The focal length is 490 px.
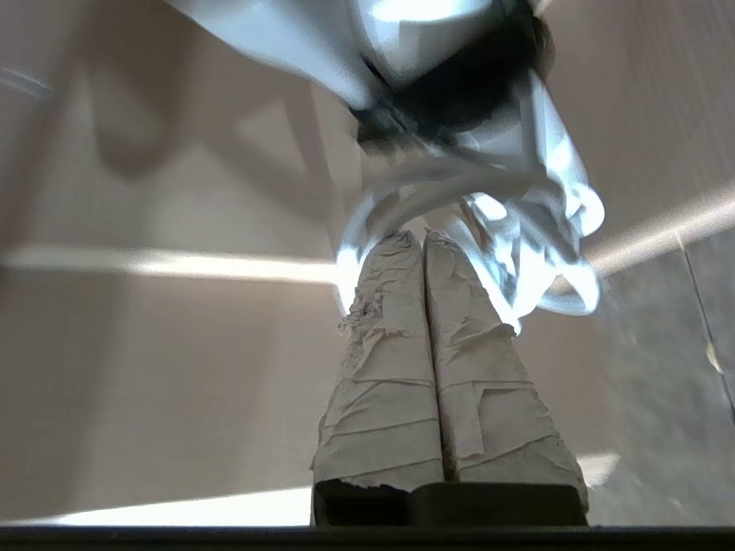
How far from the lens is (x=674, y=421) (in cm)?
28.0

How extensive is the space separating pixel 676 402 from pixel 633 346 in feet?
0.140

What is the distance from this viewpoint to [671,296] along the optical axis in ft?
0.942

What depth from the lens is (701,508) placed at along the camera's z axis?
261mm

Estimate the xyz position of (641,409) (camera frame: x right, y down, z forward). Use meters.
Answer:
(0.172, 0.084, 0.303)

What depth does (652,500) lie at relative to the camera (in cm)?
29.0

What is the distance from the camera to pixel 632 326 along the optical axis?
0.312 m

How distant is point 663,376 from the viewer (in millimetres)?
289

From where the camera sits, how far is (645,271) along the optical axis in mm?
307

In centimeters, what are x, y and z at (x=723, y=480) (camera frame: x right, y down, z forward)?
(18.8, 10.8, 25.2)

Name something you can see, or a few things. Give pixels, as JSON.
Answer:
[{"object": "handle", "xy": [421, 54]}]

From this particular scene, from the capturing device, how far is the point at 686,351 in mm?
277
